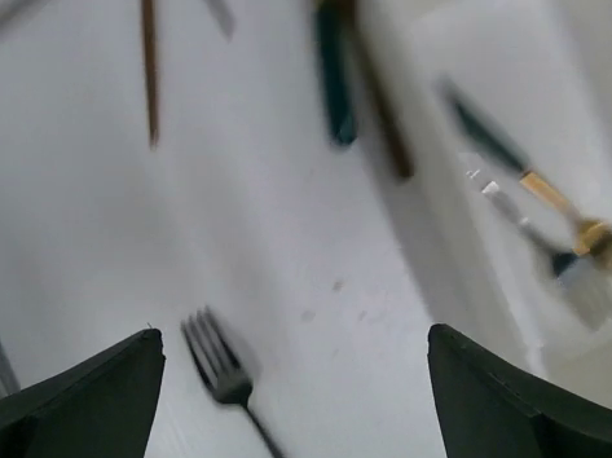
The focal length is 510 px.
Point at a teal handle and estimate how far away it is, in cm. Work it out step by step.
Pixel: (329, 29)
Edge pixels: (323, 1), (344, 146)
Size in pixels = √((344 - 323)² + (146 - 1)²) = 147 px
Physical size ≈ 8.9 cm
Depth = focal length · physical size / size in pixels = 510 · 8.9 / 147 = 30.9 cm
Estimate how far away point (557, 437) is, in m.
0.071
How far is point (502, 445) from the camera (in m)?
0.091
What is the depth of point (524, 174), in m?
0.326
